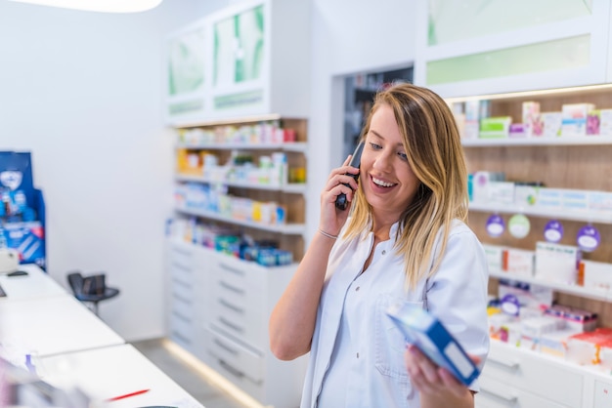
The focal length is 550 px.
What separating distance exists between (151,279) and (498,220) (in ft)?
11.7

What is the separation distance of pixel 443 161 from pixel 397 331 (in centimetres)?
44

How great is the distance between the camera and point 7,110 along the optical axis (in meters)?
4.50

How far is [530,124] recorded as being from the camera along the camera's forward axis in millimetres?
2646

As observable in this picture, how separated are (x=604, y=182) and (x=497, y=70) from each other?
719mm

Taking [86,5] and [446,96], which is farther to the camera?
[446,96]

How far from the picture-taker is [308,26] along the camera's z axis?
391 cm

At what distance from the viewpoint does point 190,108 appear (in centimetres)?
486

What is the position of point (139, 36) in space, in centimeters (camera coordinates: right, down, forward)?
(-154, -155, 509)

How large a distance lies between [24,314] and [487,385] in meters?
2.22

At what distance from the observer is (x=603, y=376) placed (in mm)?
2189

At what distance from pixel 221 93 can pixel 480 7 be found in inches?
93.1

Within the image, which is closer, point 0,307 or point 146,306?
point 0,307

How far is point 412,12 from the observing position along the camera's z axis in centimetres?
319

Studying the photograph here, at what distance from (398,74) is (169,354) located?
3206 millimetres

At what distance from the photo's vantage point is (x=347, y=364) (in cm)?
145

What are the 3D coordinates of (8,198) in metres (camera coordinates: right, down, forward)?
(-2.16, -0.04, 3.99)

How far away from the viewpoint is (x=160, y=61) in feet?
17.2

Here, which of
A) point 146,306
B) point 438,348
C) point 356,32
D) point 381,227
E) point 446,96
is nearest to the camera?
point 438,348

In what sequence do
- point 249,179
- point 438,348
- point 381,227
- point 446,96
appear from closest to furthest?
point 438,348 < point 381,227 < point 446,96 < point 249,179

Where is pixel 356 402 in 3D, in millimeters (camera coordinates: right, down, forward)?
(129, 511, 1416)

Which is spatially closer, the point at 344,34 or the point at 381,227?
the point at 381,227

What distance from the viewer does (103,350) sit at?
215 cm
